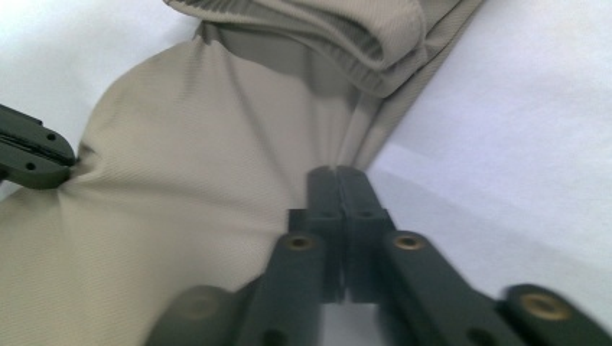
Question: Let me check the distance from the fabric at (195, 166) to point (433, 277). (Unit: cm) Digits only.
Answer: 9.4

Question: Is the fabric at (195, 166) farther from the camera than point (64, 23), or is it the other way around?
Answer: point (64, 23)

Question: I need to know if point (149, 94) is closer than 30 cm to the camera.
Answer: yes

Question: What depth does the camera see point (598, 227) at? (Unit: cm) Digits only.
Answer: 9.5

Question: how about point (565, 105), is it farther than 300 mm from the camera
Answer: no

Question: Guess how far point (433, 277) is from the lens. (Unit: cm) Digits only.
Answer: 5.8

